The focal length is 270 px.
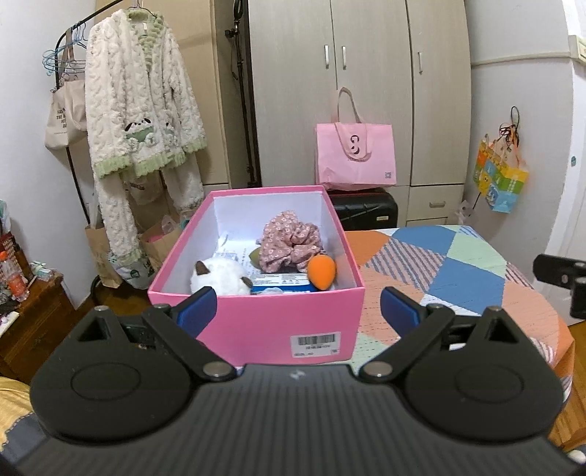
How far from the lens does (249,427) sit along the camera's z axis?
0.042 m

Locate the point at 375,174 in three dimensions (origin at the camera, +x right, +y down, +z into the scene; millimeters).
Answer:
(311, -199, 1016)

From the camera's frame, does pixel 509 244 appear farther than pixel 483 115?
No

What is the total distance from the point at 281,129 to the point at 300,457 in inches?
44.32

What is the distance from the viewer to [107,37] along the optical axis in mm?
548

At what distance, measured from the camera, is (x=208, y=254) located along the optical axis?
43.1 centimetres

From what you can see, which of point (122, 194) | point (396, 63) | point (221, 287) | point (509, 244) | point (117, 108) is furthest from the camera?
point (396, 63)

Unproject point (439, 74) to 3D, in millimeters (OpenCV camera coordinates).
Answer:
(651, -684, 971)

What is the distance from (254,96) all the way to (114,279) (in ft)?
3.671

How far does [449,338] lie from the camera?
0.255 ft

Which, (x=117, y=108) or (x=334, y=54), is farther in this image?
(x=334, y=54)

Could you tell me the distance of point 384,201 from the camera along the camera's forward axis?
1017mm

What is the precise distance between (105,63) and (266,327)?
0.879 m

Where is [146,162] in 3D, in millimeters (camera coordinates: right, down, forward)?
(-502, -214, 805)

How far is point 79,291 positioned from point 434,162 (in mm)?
1915

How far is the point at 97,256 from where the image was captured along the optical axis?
111.5cm

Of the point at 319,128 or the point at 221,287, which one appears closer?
the point at 221,287

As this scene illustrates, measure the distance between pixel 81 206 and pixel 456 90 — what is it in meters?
1.952

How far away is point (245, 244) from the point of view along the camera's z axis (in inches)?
19.79

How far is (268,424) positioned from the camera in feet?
0.141

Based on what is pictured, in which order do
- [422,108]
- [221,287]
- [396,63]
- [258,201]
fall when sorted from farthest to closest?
[422,108], [396,63], [258,201], [221,287]

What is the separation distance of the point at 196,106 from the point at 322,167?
0.589m

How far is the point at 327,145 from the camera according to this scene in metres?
1.023
